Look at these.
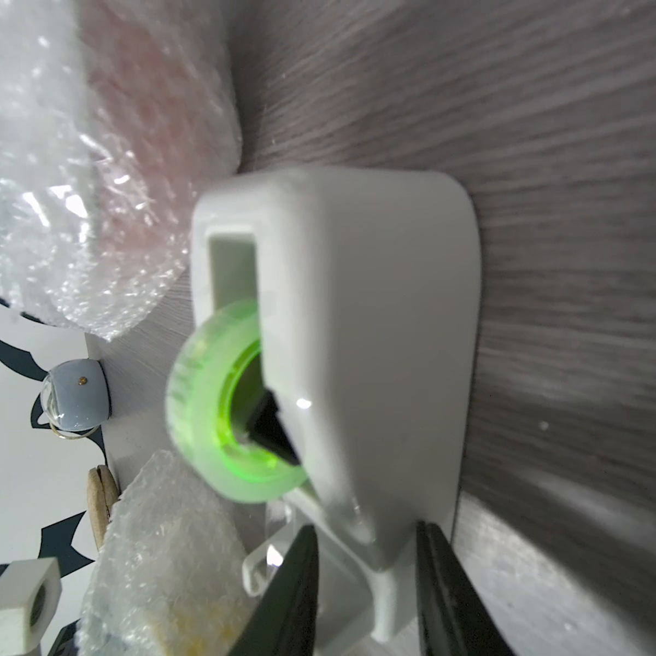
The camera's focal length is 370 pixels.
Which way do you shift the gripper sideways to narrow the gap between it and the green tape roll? left
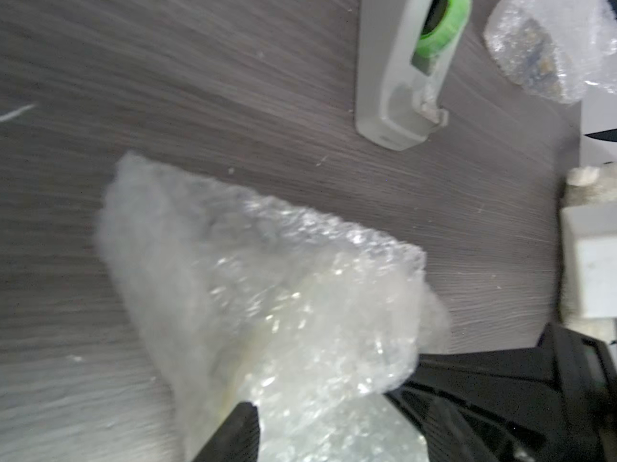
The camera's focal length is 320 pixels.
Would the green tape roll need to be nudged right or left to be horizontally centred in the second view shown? left
